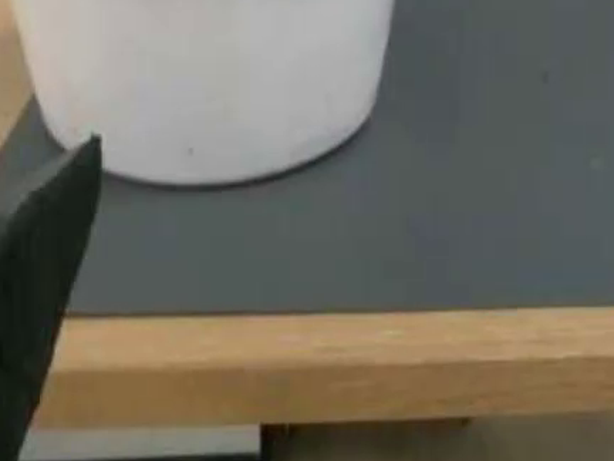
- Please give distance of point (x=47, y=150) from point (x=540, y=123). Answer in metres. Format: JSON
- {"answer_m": 0.269}
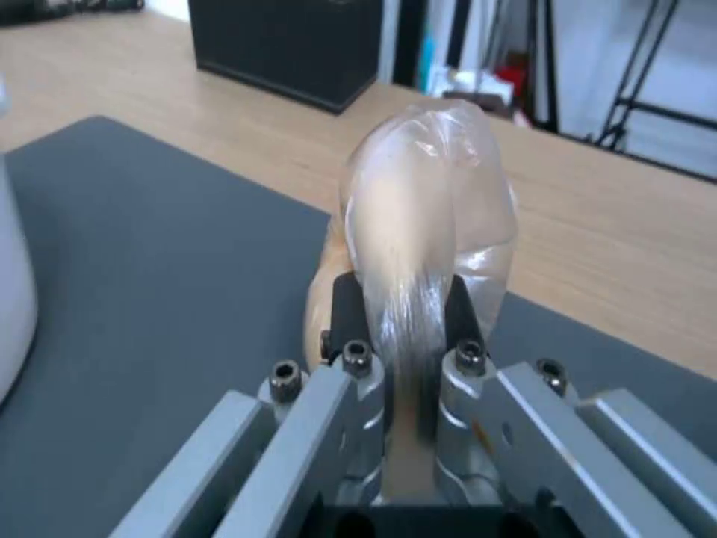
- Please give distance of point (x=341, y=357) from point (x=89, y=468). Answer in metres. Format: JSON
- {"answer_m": 0.131}
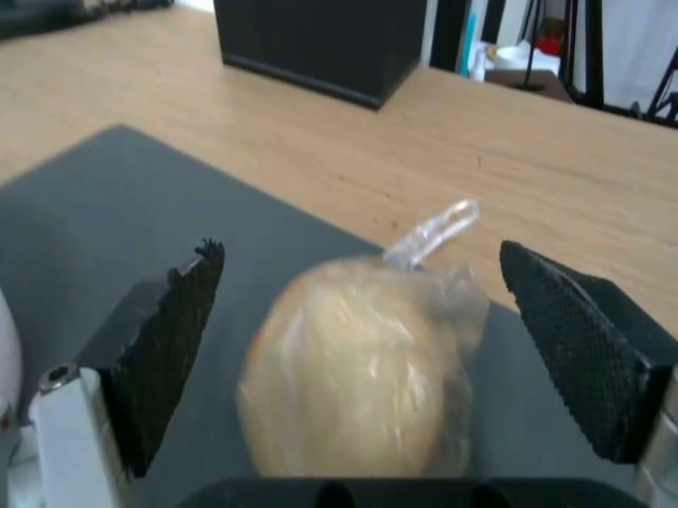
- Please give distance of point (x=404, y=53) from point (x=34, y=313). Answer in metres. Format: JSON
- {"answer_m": 0.325}
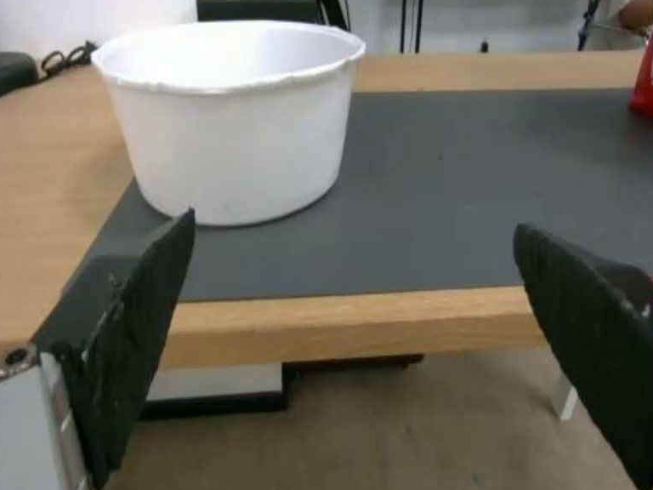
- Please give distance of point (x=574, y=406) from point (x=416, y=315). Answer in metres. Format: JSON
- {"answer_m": 1.271}
